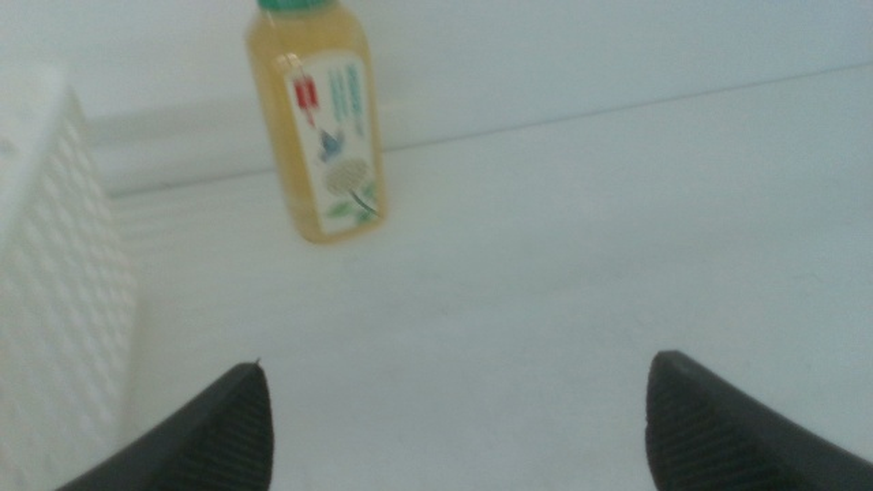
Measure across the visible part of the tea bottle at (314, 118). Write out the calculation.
Actual span ≈ 6.0 cm
Endpoints: (267, 127), (376, 107)
Apparent span = √((376 − 267)² + (127 − 107)²) = 111 px
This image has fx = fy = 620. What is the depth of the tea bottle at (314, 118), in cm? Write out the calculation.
Depth = focal length × actual span ÷ apparent span = 620 × 6.0 ÷ 111 = 33.5 cm
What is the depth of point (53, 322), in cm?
24.7
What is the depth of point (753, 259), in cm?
37.6
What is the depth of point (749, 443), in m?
0.08
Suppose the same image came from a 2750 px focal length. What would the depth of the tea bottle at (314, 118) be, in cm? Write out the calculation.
Depth = focal length × actual span ÷ apparent span = 2750 × 6.0 ÷ 111 = 148.6 cm
